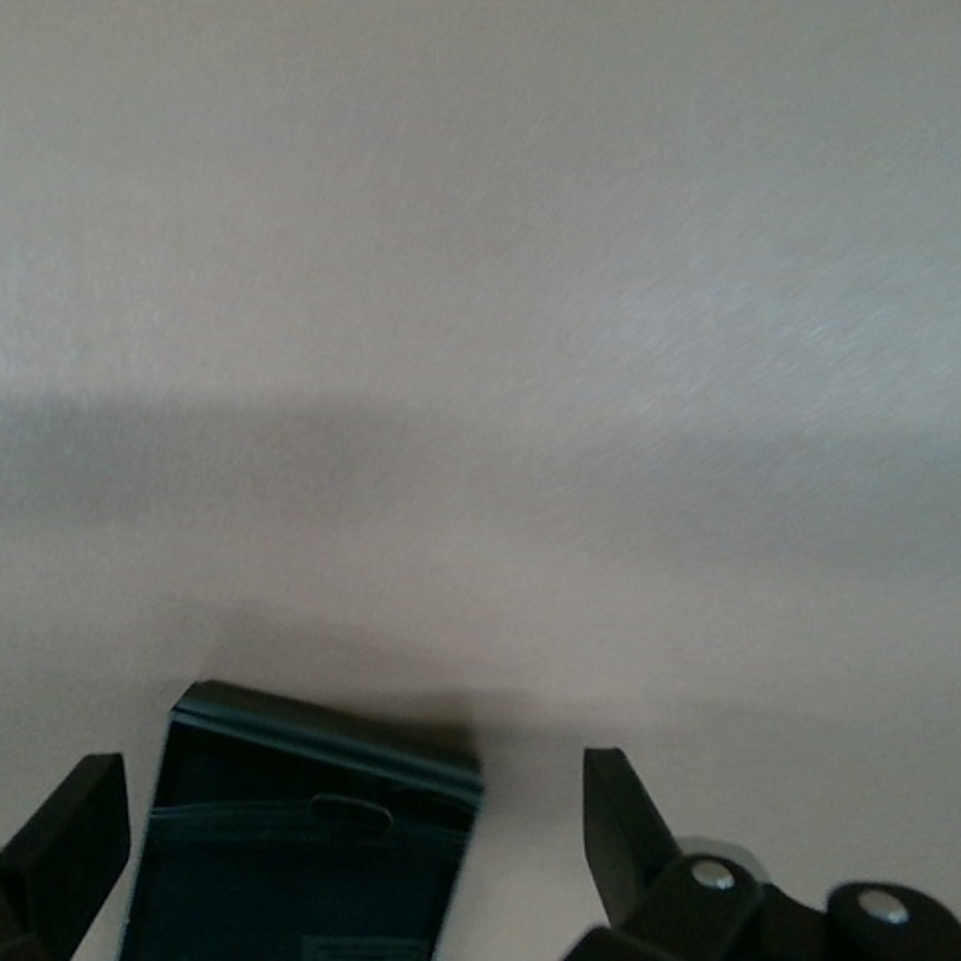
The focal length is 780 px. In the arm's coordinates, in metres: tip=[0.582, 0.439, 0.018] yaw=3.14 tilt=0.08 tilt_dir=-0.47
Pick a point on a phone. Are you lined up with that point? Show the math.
Phone: at (307, 841)
Spot straight below the gripper: (357, 761)
Gap right in the image ≈ -0.011 m
Gap up in the image ≈ -0.018 m
Image right, in the arm's axes = (cos(yaw), sin(yaw)) = (cos(3.14), sin(3.14)) = (-1.000, 0.002)
Image up, in the arm's axes = (-sin(yaw), cos(yaw)) = (-0.002, -1.000)
Move = gap right * image right + gap up * image up = -0.011 * (-1.000, 0.002) + (-0.018) * (-0.002, -1.000) = (0.011, 0.018) m
New position = tip + move = (0.582, 0.439) + (0.011, 0.018) = (0.593, 0.457) m
Distance to move = sqrt(0.011^2 + 0.018^2) = 0.021 m
Lined up (within 0.02 m)? 0.021 >= 0.02, so no
